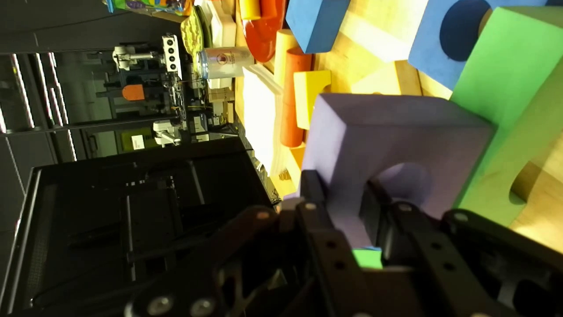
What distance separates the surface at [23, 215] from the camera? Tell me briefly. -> Somewhere near 105.2 centimetres.
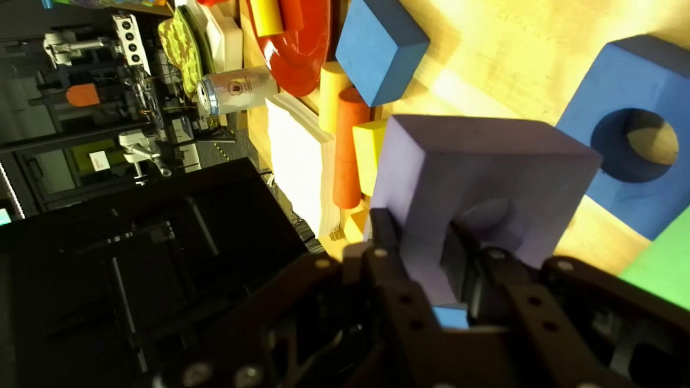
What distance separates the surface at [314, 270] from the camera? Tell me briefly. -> Somewhere near 11.5 centimetres.
